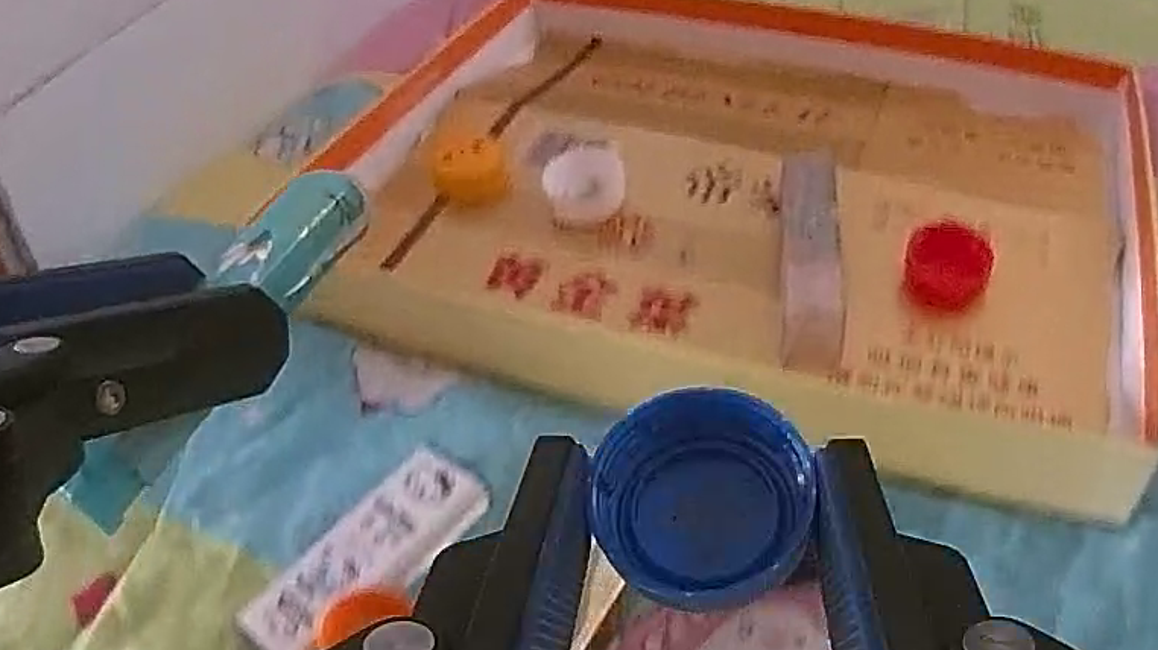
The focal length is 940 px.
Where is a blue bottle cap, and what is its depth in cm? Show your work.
Location: (704, 497)
Endpoints: (705, 389), (705, 612)
Apparent size = 612 - 389 = 223 px
True size ≈ 3.1 cm
Depth = focal length × true size / apparent size = 940 × 3.1 / 223 = 13.1 cm
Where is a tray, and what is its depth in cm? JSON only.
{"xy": [1145, 307], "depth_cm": 28.0}
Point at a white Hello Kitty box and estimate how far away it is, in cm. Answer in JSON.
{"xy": [370, 542], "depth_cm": 22.8}
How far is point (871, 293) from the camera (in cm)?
31.5
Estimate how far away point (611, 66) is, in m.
0.448
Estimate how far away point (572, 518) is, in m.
0.100
